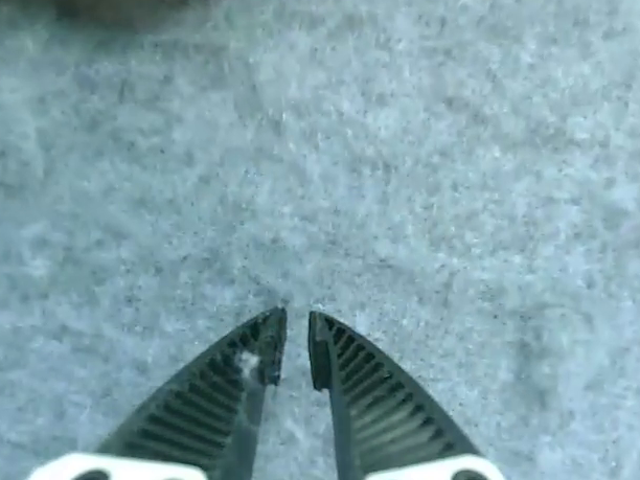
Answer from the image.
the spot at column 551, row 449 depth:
132 mm.
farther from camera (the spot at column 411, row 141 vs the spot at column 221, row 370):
The spot at column 411, row 141.
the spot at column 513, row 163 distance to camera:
141 mm.
